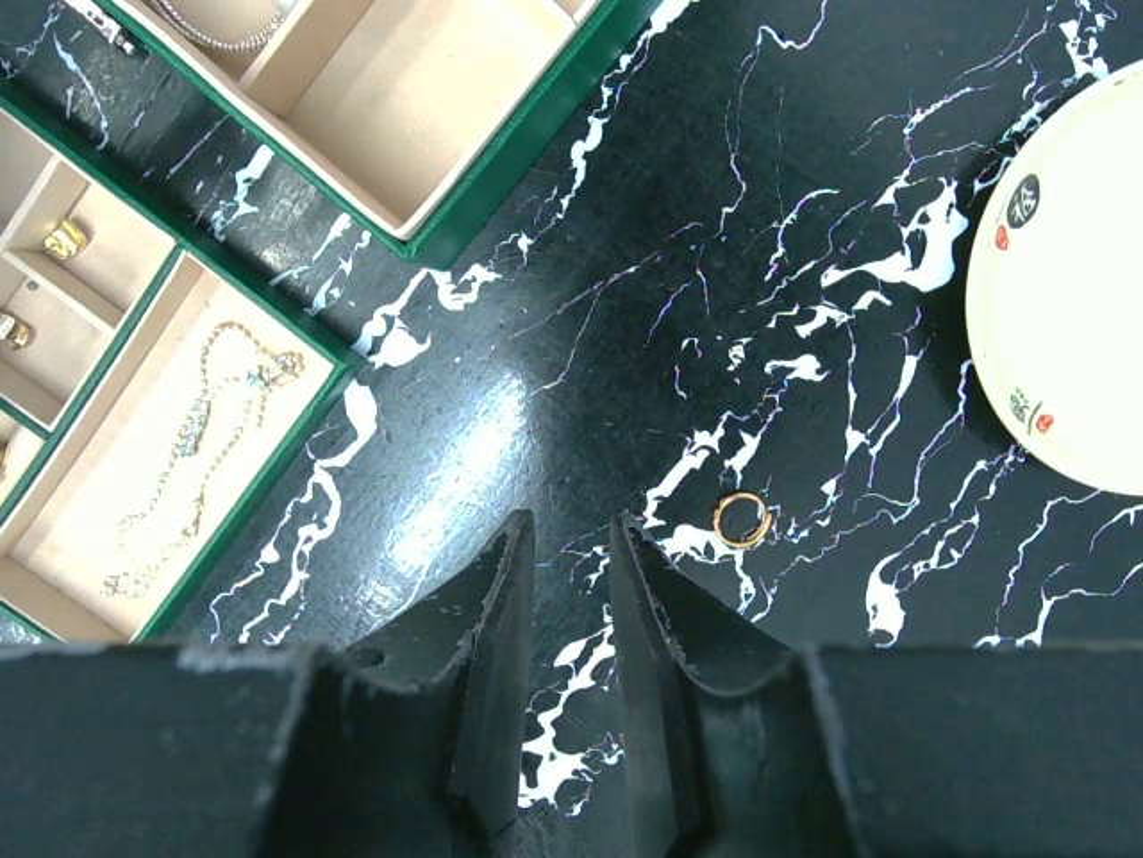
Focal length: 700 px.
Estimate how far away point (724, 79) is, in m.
0.244
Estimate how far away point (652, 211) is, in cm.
25.2
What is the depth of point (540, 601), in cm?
27.8
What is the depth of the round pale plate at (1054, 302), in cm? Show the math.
Physical size ≈ 12.0 cm
Edges: (1054, 117), (1054, 467)
Apparent size = 467 - 117 = 350 px
Distance from the camera = focal length · physical size / apparent size = 700 · 12.0 / 350 = 24.0 cm
